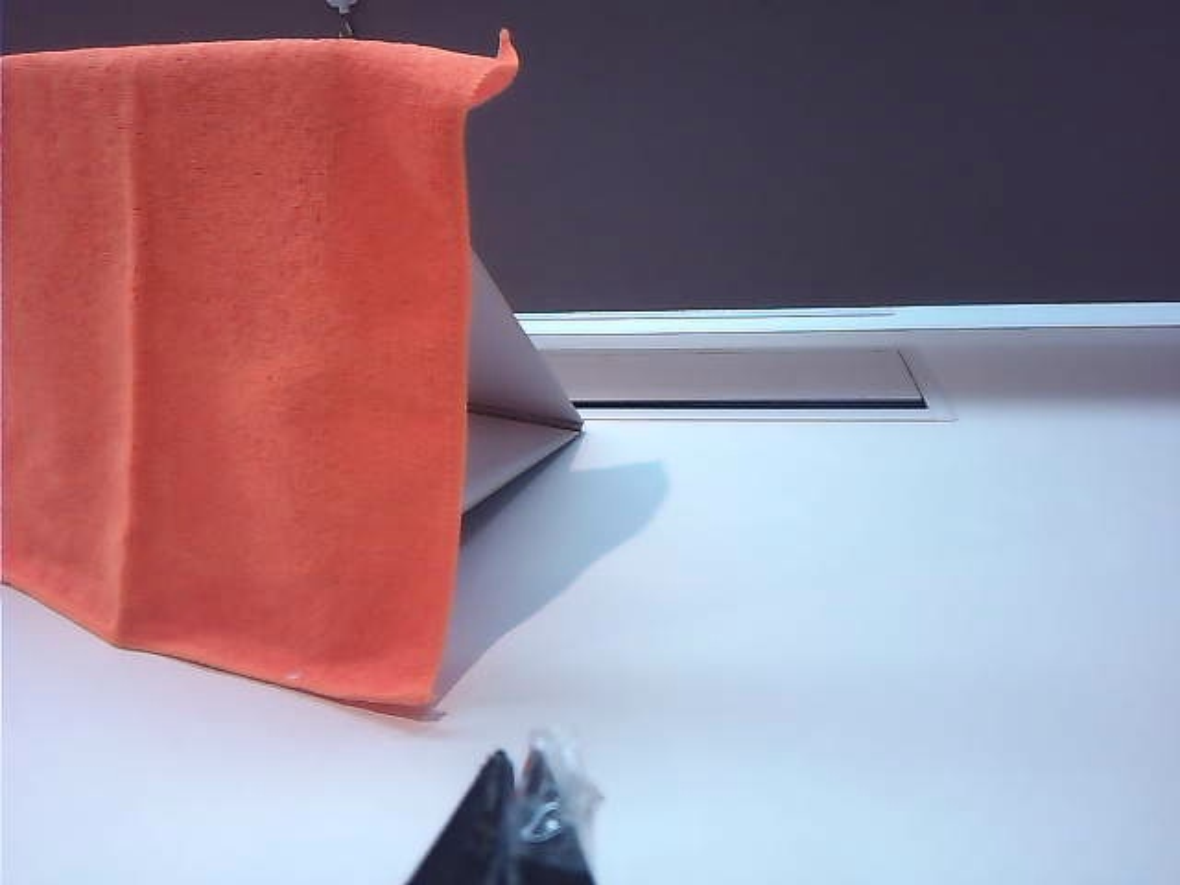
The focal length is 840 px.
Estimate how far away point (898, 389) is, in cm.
53.3
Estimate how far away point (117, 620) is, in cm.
35.7
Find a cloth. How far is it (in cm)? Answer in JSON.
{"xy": [240, 247], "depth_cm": 31.3}
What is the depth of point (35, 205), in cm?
35.1
